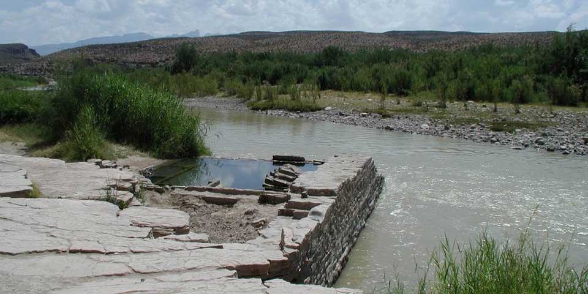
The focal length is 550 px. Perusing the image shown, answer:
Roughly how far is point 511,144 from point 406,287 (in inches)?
440

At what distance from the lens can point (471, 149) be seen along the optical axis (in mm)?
15586

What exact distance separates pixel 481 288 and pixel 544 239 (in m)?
4.75

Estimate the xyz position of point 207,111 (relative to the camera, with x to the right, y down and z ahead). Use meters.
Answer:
(-3.99, -1.66, 25.58)

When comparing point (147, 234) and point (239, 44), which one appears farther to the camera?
point (239, 44)

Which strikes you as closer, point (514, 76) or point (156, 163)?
point (156, 163)

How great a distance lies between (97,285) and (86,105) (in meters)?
9.60

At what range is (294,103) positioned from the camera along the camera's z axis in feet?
82.0

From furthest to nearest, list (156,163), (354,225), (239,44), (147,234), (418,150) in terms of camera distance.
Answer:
(239,44) → (418,150) → (156,163) → (354,225) → (147,234)

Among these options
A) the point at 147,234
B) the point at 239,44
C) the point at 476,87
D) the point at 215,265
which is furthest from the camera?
the point at 239,44

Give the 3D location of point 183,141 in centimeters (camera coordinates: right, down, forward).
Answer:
(-266, -13, 1330)

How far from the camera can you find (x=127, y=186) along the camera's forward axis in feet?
26.2

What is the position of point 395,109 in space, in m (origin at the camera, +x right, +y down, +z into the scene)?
(4.28, -1.58, 23.19)

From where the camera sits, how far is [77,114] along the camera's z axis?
13.1 meters

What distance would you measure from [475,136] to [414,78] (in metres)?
10.8

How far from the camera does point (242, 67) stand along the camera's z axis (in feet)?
120

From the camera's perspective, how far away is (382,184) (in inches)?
450

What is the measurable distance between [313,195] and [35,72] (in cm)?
4361

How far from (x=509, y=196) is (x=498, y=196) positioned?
0.23 meters

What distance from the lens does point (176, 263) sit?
15.5ft

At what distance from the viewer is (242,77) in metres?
34.1

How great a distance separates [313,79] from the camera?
31328 millimetres

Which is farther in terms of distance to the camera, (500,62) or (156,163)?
(500,62)
